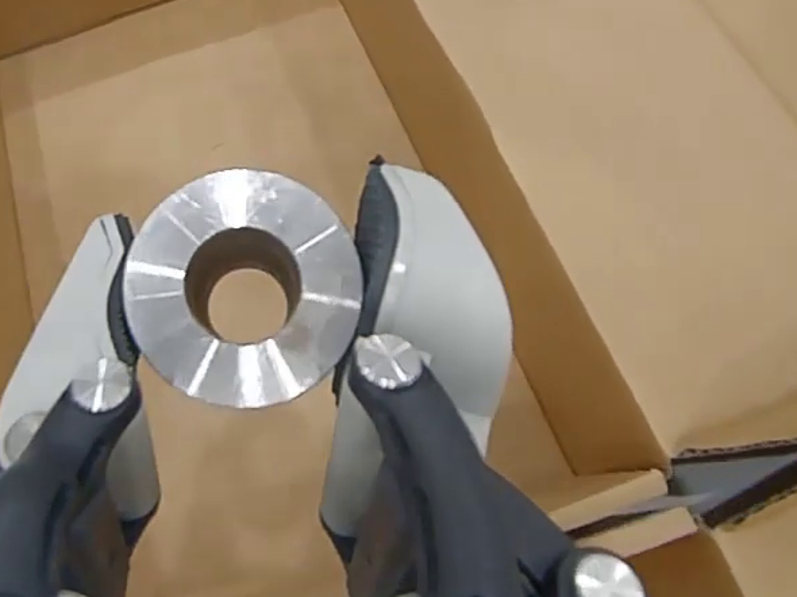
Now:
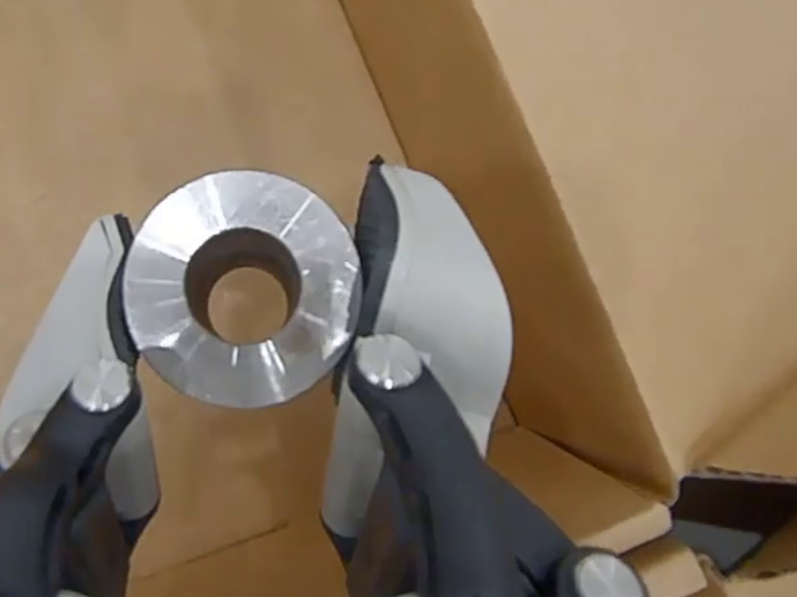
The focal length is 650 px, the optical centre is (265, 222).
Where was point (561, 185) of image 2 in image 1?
[571, 274]
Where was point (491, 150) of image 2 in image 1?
[530, 262]
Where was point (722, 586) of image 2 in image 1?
[708, 536]
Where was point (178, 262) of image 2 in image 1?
moved
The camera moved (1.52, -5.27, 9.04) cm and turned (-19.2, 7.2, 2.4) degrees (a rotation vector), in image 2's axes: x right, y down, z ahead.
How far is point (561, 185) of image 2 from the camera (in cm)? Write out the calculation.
Same point in image 1: (571, 274)
Lens distortion: small
Corrected for the turn = (571, 274) rotated by (19.2, -7.2, -2.4) degrees = (481, 44)
Parallax in y = 44 - 185 = -141 px
Pixels from centre = 44 - 222 = -178 px
Depth = (focal length · move down - pixels from centre · move ahead) / parallax = (650 · (-5.27) - (-178) · 9.04) / (-141) = (-3425.5 - (-1609.12)) / (-141) = -1816.38 / (-141) = 12.9 cm
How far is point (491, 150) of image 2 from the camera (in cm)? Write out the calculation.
Same point in image 1: (530, 262)
Lens distortion: small
Corrected for the turn = (530, 262) rotated by (19.2, -7.2, -2.4) degrees = (443, 33)
Parallax in y = 33 - 150 = -117 px
Pixels from centre = 33 - 222 = -189 px
Depth = (focal length · move down - pixels from centre · move ahead) / parallax = (650 · (-5.27) - (-189) · 9.04) / (-117) = (-3425.5 - (-1708.56)) / (-117) = -1716.94 / (-117) = 14.7 cm
